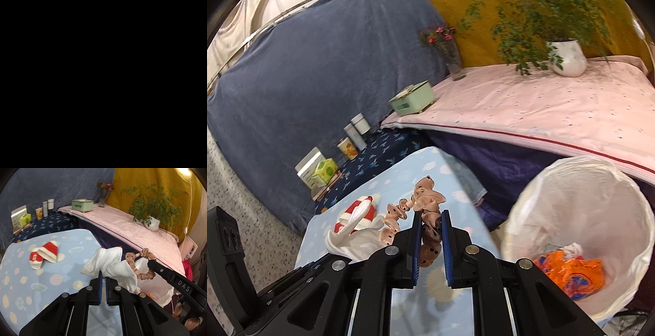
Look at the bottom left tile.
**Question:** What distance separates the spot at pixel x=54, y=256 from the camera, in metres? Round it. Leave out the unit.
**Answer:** 0.27

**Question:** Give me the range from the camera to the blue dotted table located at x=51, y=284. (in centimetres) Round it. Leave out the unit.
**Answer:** 21

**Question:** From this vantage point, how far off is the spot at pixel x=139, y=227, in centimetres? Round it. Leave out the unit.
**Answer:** 65

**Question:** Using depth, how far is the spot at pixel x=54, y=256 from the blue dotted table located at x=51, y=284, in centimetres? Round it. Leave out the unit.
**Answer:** 11

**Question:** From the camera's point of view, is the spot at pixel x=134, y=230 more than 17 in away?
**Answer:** Yep.

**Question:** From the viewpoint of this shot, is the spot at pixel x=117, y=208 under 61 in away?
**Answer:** Yep.

